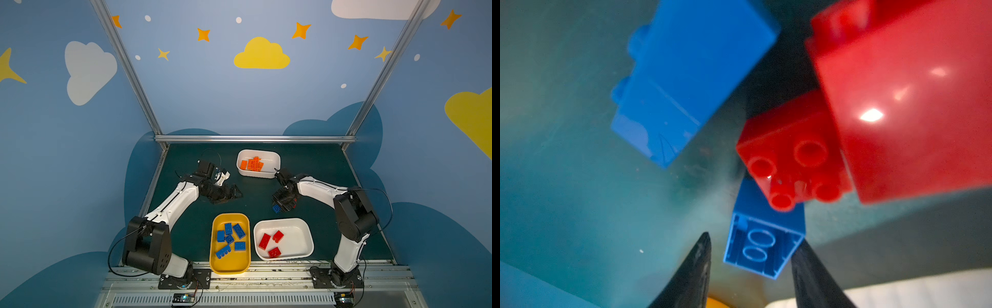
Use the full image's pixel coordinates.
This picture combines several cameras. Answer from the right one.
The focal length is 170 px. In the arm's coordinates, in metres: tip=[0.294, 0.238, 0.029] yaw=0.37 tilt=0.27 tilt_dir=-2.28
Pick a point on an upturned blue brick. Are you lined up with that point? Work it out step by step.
Upturned blue brick: at (762, 250)
Spot straight below the gripper: (744, 239)
Error right in the image ≈ 0.010 m
Error up in the image ≈ 0.009 m (as if seen from straight overhead; perspective puts the point's pixel below the landing spot)
Image right, in the arm's axes = (cos(yaw), sin(yaw)) = (cos(0.37), sin(0.37)) = (0.932, 0.362)
Image up, in the arm's axes = (-sin(yaw), cos(yaw)) = (-0.362, 0.932)
Move = error right · image right + error up · image up = 0.010 · (0.932, 0.362) + 0.009 · (-0.362, 0.932) = (0.006, 0.012) m
Target = tip + move = (0.294, 0.238) + (0.006, 0.012) = (0.300, 0.250) m
Length of the move = √(0.006² + 0.012²) = 0.013 m
Lined up (within 0.02 m)? 0.013 < 0.02, so yes
